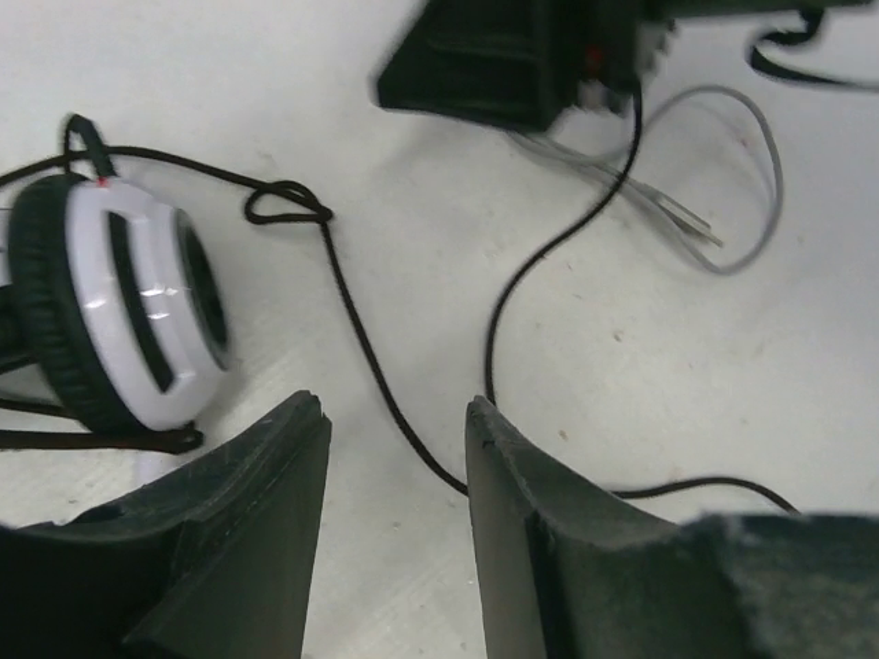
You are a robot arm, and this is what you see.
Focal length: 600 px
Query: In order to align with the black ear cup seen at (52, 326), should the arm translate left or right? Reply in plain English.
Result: The black ear cup seen at (52, 326) lies to the gripper's left.
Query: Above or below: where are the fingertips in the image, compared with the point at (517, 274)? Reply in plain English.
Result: The fingertips appear below the point at (517, 274) in the image.
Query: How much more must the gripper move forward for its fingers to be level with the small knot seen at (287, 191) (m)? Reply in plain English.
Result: Counting only the direction the gripper points, the small knot seen at (287, 191) is ahead of the jaw tips by 0.163 m.
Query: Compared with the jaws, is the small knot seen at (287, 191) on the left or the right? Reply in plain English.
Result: Relative to my fingers, the small knot seen at (287, 191) is on my left.
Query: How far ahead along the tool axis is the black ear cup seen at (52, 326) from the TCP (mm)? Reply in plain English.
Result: Looking down the gripper's axis, the fingertips are behind the black ear cup seen at (52, 326) by 35 mm.
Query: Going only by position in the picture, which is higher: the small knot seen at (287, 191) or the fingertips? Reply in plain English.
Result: In the picture, the small knot seen at (287, 191) appears higher than the fingertips.
